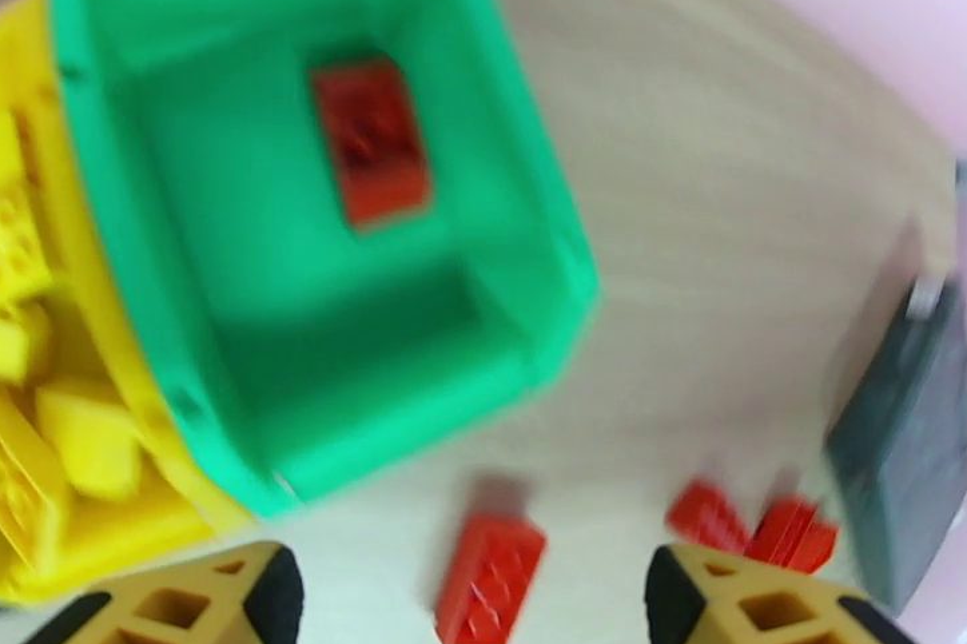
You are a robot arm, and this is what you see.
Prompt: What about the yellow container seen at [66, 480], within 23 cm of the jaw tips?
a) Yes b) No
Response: a

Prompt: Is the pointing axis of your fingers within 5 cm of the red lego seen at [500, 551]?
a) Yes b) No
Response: b

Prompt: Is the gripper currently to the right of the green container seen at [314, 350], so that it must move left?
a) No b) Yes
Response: b

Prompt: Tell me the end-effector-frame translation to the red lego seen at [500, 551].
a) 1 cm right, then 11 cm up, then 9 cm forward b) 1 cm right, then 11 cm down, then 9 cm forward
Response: b

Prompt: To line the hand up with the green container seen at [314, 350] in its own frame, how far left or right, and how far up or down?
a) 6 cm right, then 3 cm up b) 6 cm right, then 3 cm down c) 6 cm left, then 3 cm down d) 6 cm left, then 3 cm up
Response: c

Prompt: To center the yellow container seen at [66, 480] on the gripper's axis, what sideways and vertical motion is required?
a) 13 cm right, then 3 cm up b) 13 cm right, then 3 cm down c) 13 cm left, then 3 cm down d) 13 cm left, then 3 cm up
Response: c

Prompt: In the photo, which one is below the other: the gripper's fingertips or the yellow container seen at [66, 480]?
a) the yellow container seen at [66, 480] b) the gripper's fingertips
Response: b

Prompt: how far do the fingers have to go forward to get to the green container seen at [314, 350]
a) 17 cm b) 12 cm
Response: b

